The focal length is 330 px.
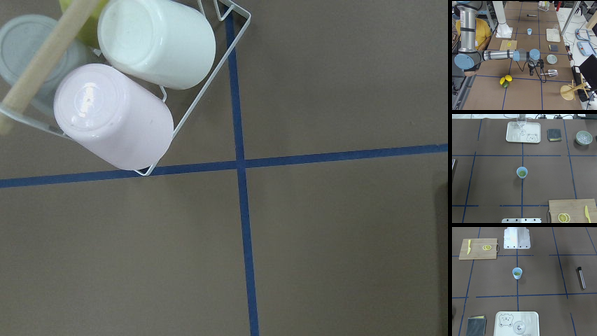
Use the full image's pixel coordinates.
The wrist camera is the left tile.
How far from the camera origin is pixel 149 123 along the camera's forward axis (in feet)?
0.845

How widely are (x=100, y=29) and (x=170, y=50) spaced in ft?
0.174

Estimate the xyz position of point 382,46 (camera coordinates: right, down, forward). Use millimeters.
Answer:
(190, -148, 390)

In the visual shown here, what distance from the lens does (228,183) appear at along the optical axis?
1.260ft

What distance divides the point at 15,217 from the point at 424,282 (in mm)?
485

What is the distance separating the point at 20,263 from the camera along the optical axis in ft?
1.250

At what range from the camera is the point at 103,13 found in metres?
0.235

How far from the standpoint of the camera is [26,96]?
21.6 centimetres

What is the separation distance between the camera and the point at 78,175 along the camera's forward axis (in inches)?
15.16

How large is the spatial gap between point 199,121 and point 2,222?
262 mm

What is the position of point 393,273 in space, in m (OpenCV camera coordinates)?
(0.196, 0.121, 0.377)

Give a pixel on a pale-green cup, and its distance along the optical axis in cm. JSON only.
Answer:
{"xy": [158, 42], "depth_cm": 23.0}

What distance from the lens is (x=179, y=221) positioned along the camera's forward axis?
0.382 m

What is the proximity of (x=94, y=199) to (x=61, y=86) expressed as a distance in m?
0.185

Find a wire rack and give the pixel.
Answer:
(193, 100)

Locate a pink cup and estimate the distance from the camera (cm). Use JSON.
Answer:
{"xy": [115, 115], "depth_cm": 22.3}

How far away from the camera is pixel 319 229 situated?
38.0cm
